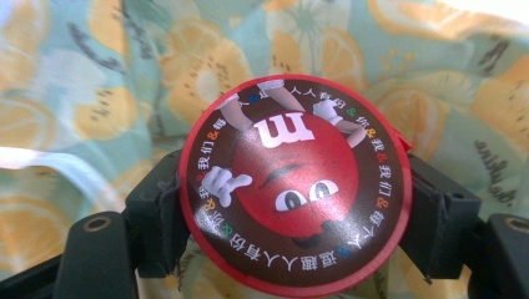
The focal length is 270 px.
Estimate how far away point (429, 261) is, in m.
0.071
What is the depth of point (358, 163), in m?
0.075
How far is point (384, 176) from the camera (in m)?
0.074
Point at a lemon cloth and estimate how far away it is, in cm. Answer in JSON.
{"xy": [117, 66], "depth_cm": 11.0}
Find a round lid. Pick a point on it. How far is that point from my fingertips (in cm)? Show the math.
Where the fingertips would meet: at (285, 165), depth ≈ 11.2 cm
Round lid: at (295, 170), depth ≈ 7.3 cm
Ahead = object depth − fingertip depth = 7.3 − 11.2 = -3.9 cm
Right of the fingertips ≈ 0.0 cm
Down from the fingertips ≈ -0.1 cm
Distance = √(ahead² + right² + down²) = √((-3.9)² + 0.0² + (-0.1)²) = 3.9 cm
